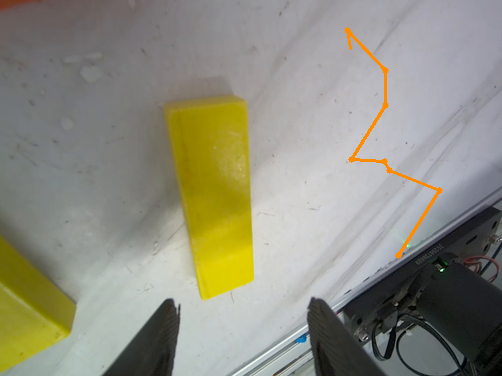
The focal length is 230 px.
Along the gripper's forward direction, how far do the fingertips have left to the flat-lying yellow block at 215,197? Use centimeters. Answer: Approximately 2.2 centimeters.
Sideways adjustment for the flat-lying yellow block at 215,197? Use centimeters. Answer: 1.3 centimeters to the left or so.
